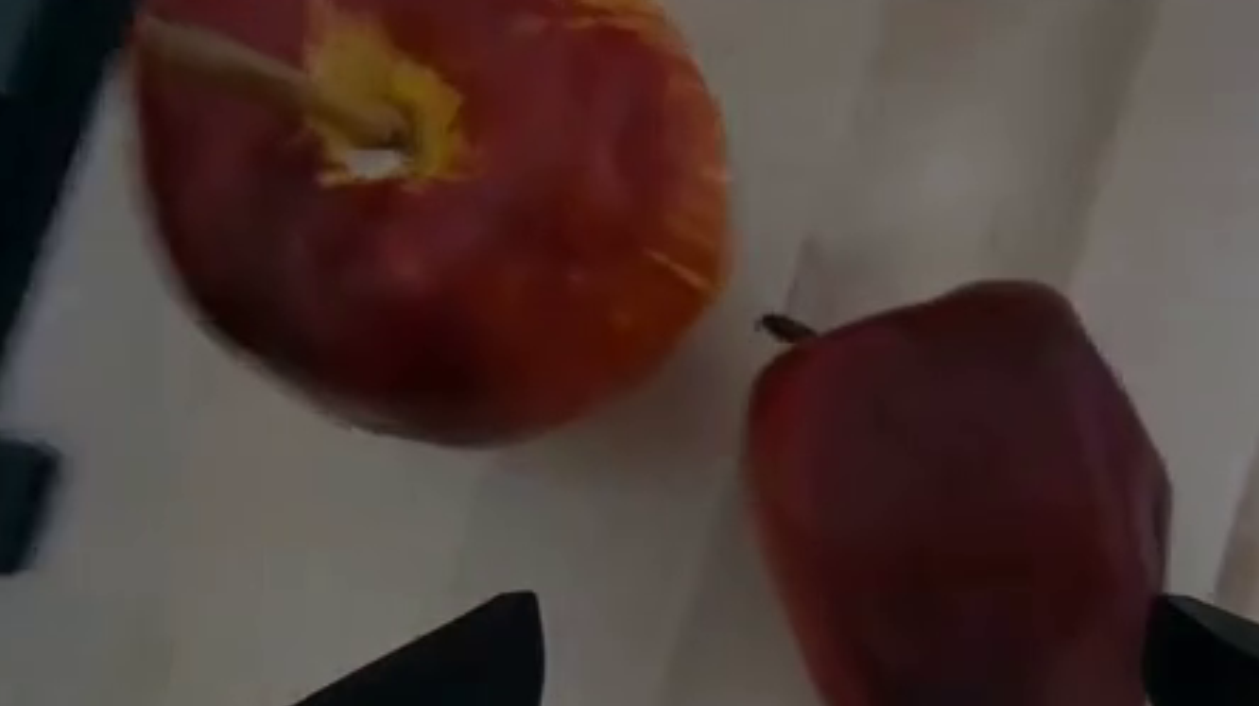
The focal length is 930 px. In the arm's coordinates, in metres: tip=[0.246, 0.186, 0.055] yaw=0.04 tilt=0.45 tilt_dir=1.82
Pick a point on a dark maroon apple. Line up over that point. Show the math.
Dark maroon apple: pixel (957, 537)
Spot straight below the gripper: (856, 626)
Offset right in the image ≈ 0.012 m
Offset up in the image ≈ 0.012 m
Image right, in the arm's axes = (cos(yaw), sin(yaw)) = (cos(0.04), sin(0.04)) = (0.999, 0.040)
Image up, in the arm's axes = (-sin(yaw), cos(yaw)) = (-0.040, 0.999)
Move = offset right × image right + offset up × image up = 0.012 × (0.999, 0.040) + 0.012 × (-0.040, 0.999) = (0.012, 0.012) m
Goal = tip + move = (0.246, 0.186) + (0.012, 0.012) = (0.258, 0.198) m
Distance to move = √(0.012² + 0.012²) = 0.017 m
Lined up before moving (within 0.02 m)? 0.017 < 0.02, so yes
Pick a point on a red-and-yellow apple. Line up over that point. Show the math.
Red-and-yellow apple: pixel (421, 199)
Spot straight below the gripper: (856, 626)
Offset right in the image ≈ -0.047 m
Offset up in the image ≈ 0.047 m
Image right, in the arm's axes = (cos(yaw), sin(yaw)) = (cos(0.04), sin(0.04)) = (0.999, 0.040)
Image up, in the arm's axes = (-sin(yaw), cos(yaw)) = (-0.040, 0.999)
Move = offset right × image right + offset up × image up = -0.047 × (0.999, 0.040) + 0.047 × (-0.040, 0.999) = (-0.049, 0.045) m
Goal = tip + move = (0.246, 0.186) + (-0.049, 0.045) = (0.197, 0.231) m
Distance to move = √((-0.049)² + 0.045²) = 0.067 m
Lined up before moving (within 0.02 m)? 0.067 ≥ 0.02, so no
